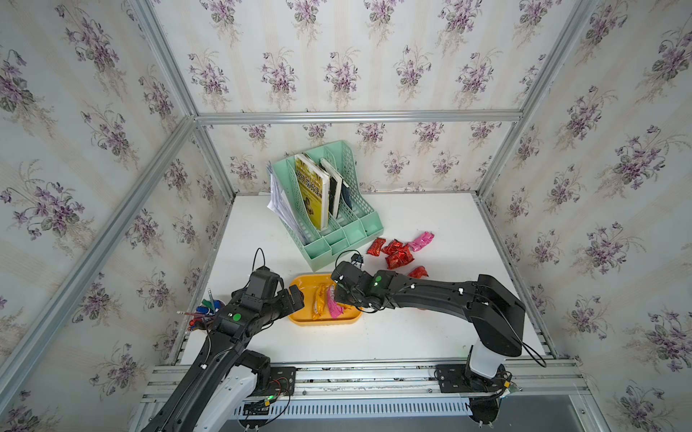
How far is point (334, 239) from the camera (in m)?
0.989
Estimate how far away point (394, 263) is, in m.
0.966
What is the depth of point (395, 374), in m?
0.771
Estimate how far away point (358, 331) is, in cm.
84.2
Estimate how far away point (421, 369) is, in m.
0.776
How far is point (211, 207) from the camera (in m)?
1.117
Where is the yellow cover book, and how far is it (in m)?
(314, 182), 0.946 m
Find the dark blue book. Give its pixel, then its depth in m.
(346, 196), 1.058 m
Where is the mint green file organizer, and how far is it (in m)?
(322, 188), 0.931 m
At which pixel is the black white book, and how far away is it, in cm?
(335, 179), 98.2 cm
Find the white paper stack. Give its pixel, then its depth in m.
(277, 203), 0.796 m
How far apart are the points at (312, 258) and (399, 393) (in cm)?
47.3
